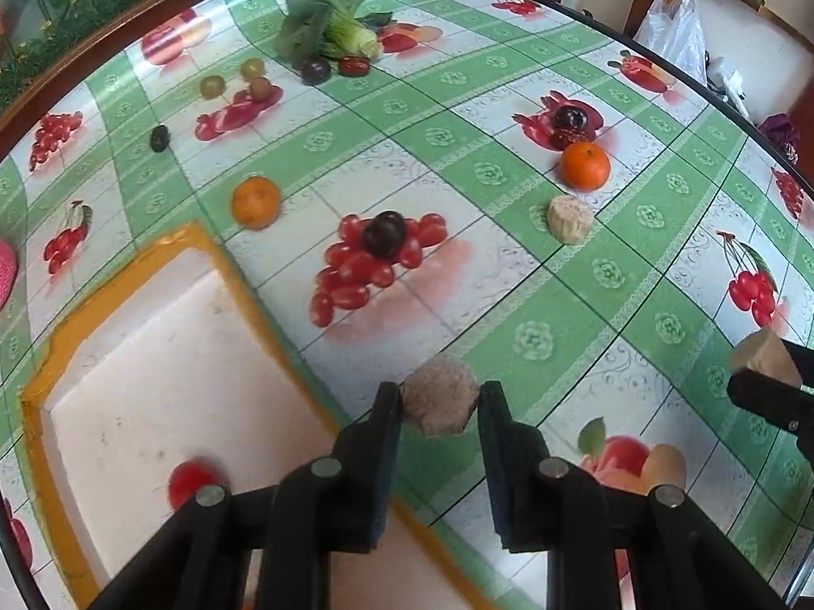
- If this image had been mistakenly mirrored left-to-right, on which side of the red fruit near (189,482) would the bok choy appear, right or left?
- Left
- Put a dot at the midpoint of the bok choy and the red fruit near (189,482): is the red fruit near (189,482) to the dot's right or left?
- Left
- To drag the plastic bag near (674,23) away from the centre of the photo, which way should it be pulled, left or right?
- Right
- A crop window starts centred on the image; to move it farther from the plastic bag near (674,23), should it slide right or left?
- Left
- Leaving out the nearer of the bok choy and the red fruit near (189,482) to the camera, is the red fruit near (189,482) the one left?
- No
